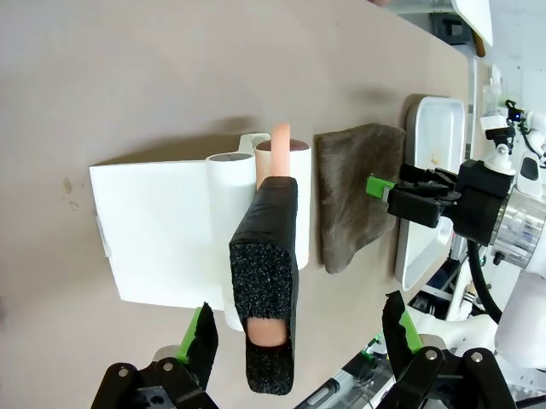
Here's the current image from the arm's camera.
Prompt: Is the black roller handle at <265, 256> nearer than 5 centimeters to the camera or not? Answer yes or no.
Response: no

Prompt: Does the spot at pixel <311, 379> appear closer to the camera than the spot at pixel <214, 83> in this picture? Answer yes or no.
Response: no

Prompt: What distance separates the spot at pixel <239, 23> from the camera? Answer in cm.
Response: 22.2 centimeters

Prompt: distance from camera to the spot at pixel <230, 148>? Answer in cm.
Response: 25.0 centimeters

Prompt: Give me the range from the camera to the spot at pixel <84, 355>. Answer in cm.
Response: 19.7 centimeters

